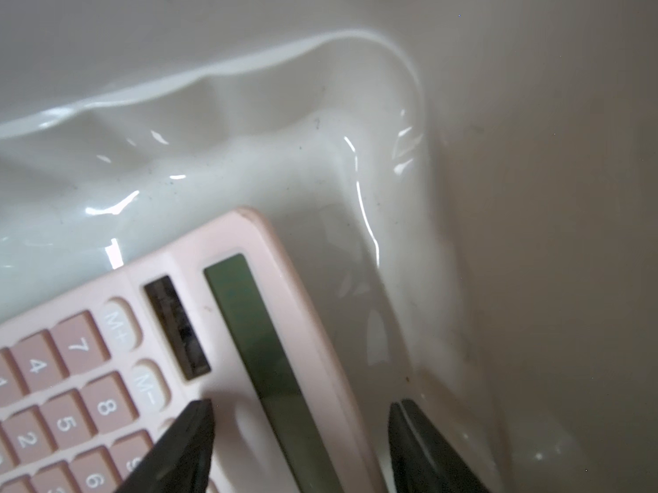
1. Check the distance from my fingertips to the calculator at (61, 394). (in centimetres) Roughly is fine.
Looks like 9 cm.
